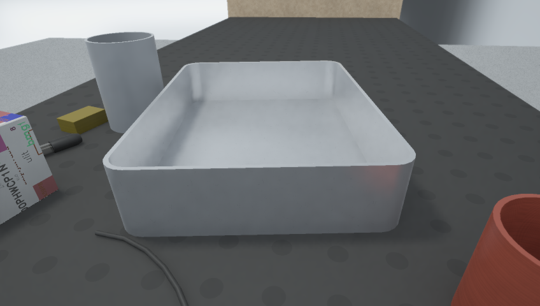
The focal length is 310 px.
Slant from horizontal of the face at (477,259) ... 90°
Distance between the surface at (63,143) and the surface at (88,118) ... 0.060 m
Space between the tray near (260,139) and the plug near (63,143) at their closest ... 0.107 m
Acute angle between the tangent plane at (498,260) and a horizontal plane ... 90°
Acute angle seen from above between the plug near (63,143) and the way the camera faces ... 40°
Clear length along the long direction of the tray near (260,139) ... 0.292 m
